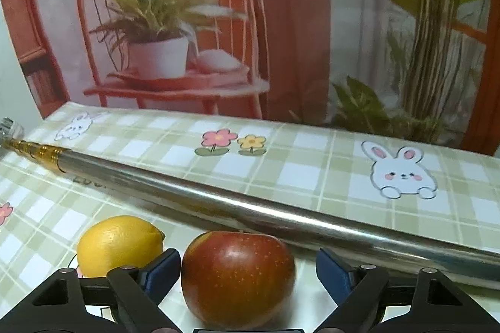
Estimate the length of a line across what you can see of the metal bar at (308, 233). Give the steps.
Actual size ~ 2.6 cm
Opposite edges: (305, 247), (314, 211)
Apparent size = sqrt((314 - 305)**2 + (247 - 211)**2) = 37 px
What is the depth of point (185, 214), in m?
0.239
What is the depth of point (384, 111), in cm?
46.4
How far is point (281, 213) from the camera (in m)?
0.196
